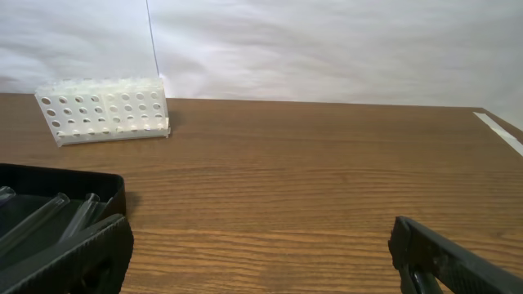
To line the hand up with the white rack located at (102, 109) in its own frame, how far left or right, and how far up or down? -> You'd move 26.3 centimeters to the left and 7.4 centimeters down.
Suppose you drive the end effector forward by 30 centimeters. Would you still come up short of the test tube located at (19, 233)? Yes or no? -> no
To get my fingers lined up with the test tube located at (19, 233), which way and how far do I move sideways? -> About 26.6 centimeters to the left, I think.
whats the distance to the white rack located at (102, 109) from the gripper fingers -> Close to 43.2 centimeters.
